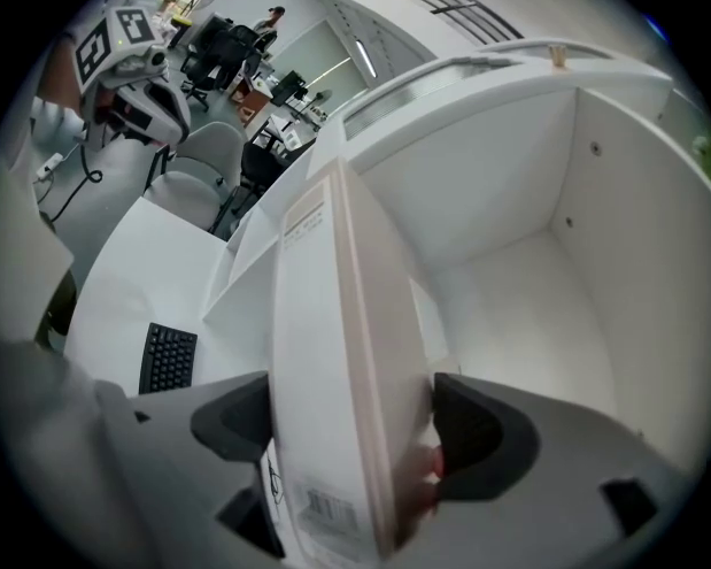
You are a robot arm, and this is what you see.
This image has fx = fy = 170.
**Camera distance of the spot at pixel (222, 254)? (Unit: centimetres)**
51.4

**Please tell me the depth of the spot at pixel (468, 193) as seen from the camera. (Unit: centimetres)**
15.9

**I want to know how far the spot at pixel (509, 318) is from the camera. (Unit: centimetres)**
21.1

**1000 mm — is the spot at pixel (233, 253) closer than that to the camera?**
yes

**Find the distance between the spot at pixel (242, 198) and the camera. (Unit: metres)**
1.403

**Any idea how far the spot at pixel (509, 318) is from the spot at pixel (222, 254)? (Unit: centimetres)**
77.8

